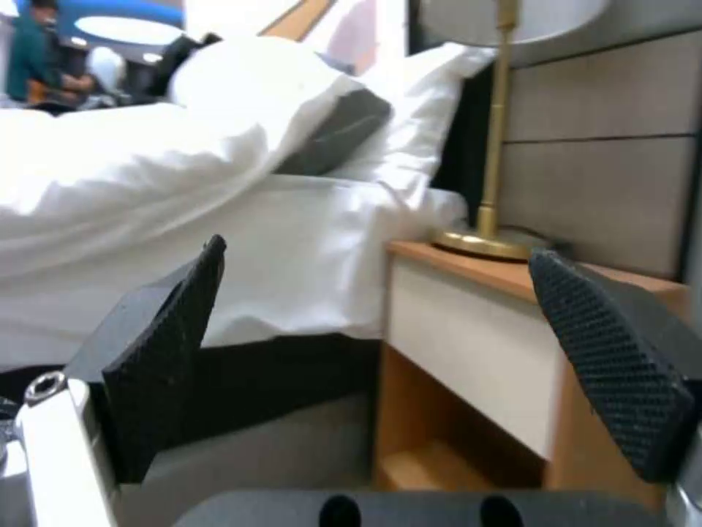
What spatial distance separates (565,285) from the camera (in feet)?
0.339

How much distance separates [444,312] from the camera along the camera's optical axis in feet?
1.983

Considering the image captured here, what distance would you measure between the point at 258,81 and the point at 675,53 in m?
0.703

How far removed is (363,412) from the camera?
0.816 metres

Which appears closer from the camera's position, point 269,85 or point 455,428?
point 269,85

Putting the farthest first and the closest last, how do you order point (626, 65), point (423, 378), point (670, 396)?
point (423, 378) → point (626, 65) → point (670, 396)

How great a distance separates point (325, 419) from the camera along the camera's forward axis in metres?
0.751

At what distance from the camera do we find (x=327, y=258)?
64.5 centimetres

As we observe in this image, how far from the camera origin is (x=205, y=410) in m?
0.578

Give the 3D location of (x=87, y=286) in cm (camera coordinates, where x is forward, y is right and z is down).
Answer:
(43.2, -32.8, 2.2)

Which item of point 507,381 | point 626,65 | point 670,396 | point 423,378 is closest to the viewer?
point 670,396

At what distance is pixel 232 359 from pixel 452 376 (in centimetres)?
36.8

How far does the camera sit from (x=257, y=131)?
52.7 cm

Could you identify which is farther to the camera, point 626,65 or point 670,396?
point 626,65

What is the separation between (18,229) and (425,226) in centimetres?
65.8

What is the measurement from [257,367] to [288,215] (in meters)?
0.206

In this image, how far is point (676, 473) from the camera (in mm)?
74

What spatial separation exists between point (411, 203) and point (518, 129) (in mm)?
309

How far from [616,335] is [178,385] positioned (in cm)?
11.3

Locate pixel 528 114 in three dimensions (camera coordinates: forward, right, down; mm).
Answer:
(796, 399, -252)

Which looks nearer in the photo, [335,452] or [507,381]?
[507,381]

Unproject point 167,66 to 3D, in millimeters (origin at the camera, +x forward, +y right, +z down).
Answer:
(709, -376, -299)

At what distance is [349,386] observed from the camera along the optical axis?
762 mm
